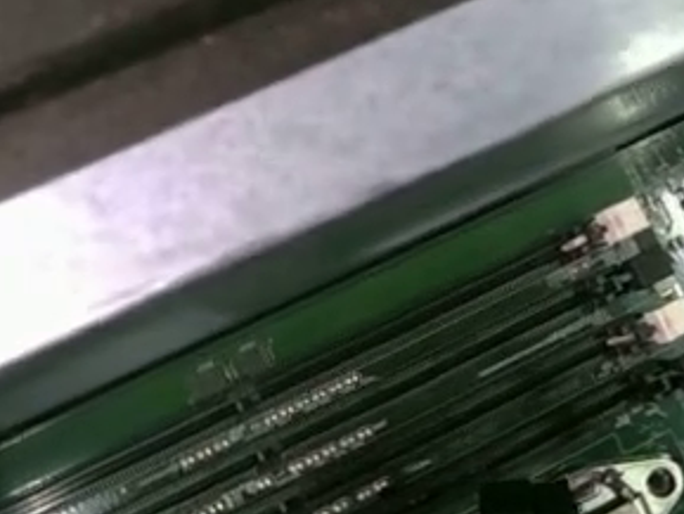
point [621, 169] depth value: 7.5 in
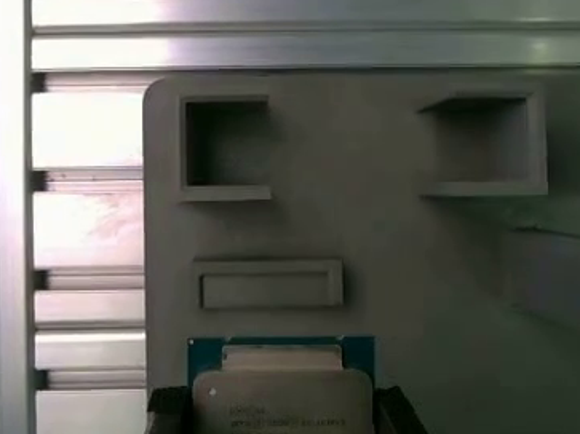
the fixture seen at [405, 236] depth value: 10.1 in
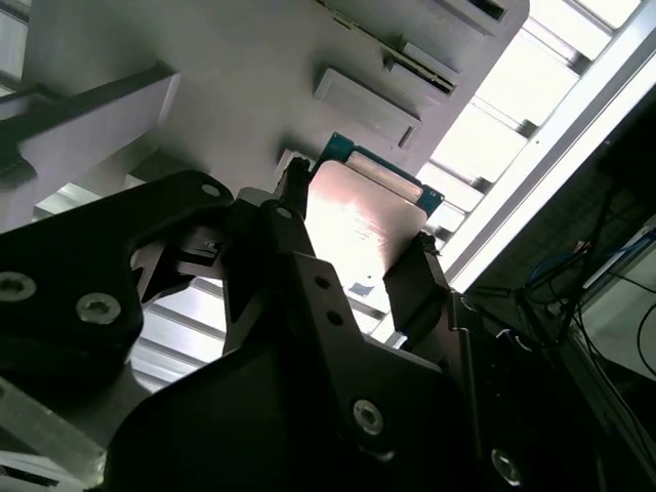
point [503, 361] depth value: 3.8 in
